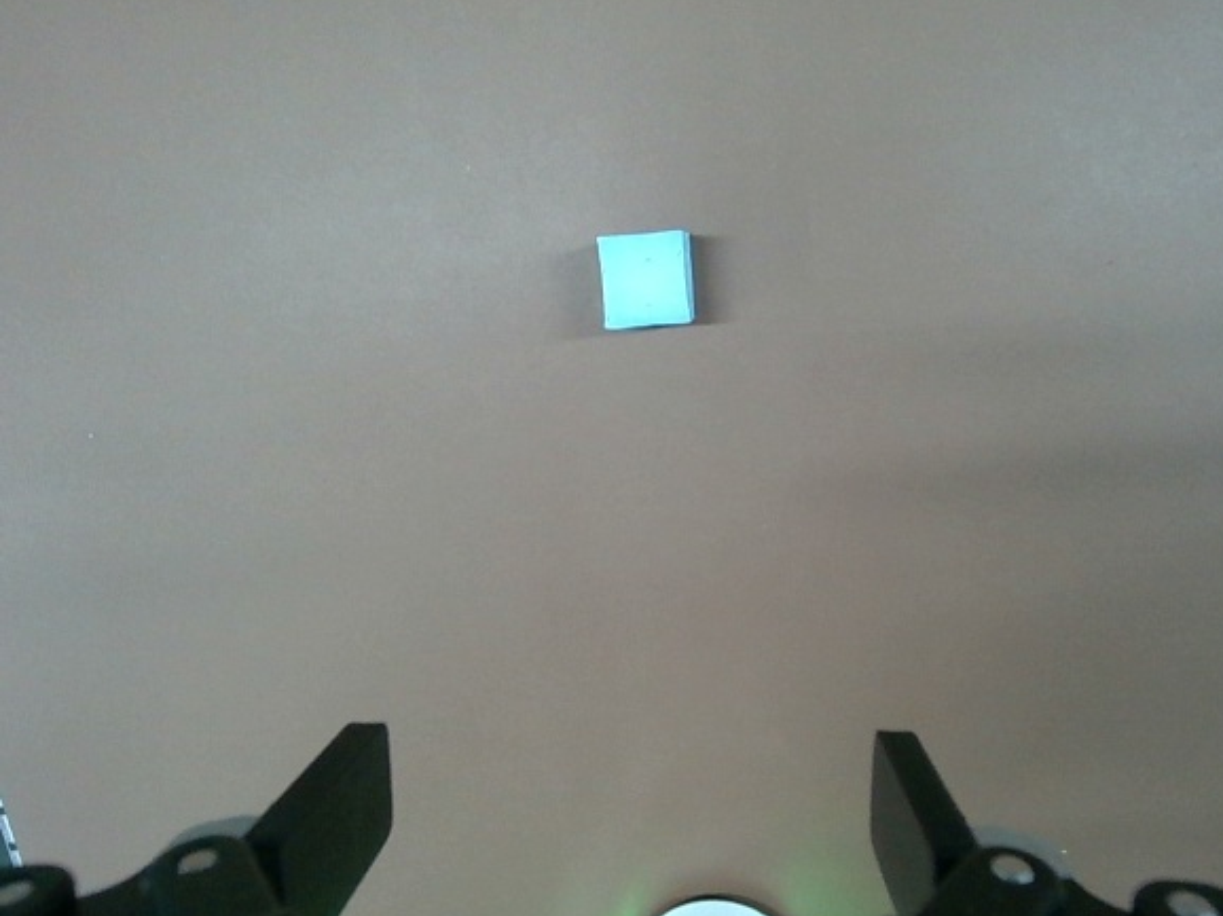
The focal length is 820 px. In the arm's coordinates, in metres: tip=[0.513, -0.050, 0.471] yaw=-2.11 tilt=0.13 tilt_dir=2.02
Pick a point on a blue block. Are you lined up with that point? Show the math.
Blue block: pixel (646, 267)
Going straight down, the gripper lands at: (713, 429)
Error right in the picture: about -0.041 m
Error up in the picture: about 0.119 m
Picture right, in the arm's axes = (cos(yaw), sin(yaw)) = (cos(-2.11), sin(-2.11)) = (-0.513, -0.858)
Picture up, in the arm's axes = (-sin(yaw), cos(yaw)) = (0.858, -0.513)
Move = error right * picture right + error up * picture up = -0.041 * (-0.513, -0.858) + 0.119 * (0.858, -0.513) = (0.123, -0.026) m
Target = tip + move = (0.513, -0.050) + (0.123, -0.026) = (0.636, -0.076) m
Distance to move = sqrt(0.123^2 + (-0.026)^2) = 0.126 m
Lined up (within 0.02 m)? 0.126 >= 0.02, so no
